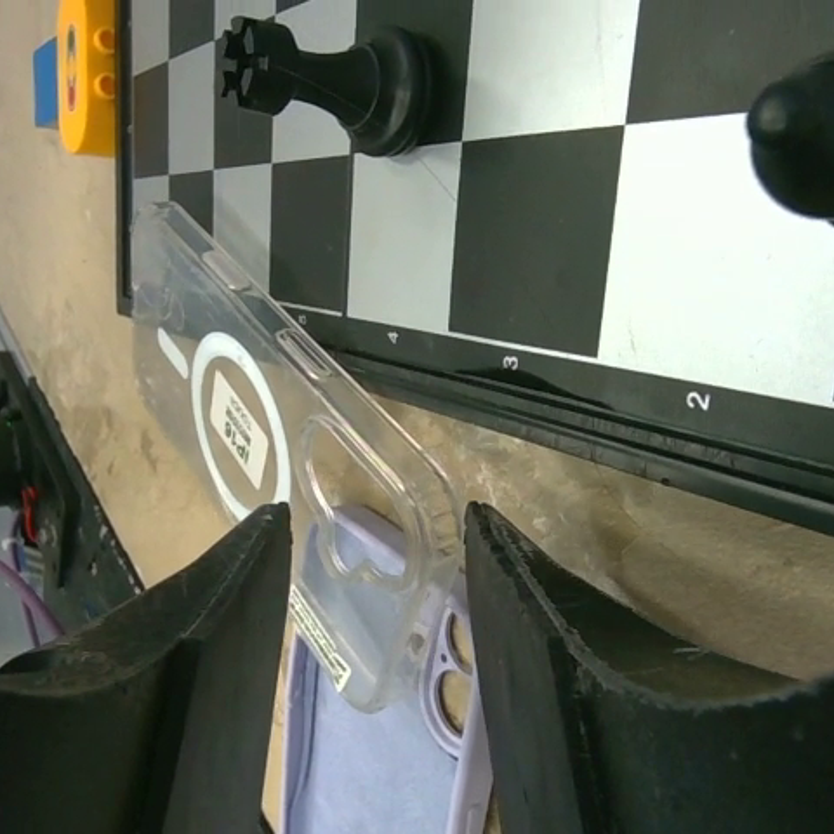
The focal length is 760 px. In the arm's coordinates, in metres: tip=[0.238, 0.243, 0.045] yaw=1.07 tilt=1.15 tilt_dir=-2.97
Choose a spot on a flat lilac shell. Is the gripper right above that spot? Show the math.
Flat lilac shell: at (395, 747)
Going straight down, the gripper lands at: (433, 551)
Error right in the image ≈ -0.040 m
Error up in the image ≈ -0.061 m
Image right, in the arm's axes = (cos(yaw), sin(yaw)) = (cos(1.07), sin(1.07)) = (0.480, 0.877)
Image up, in the arm's axes = (-sin(yaw), cos(yaw)) = (-0.877, 0.480)
Move = error right × image right + error up × image up = -0.040 × (0.480, 0.877) + (-0.061) × (-0.877, 0.480) = (0.034, -0.064) m
New position = tip + move = (0.238, 0.243) + (0.034, -0.064) = (0.272, 0.179) m
Length of the move = √(0.034² + (-0.064)²) = 0.072 m
Lined up (within 0.02 m)? 0.072 ≥ 0.02, so no
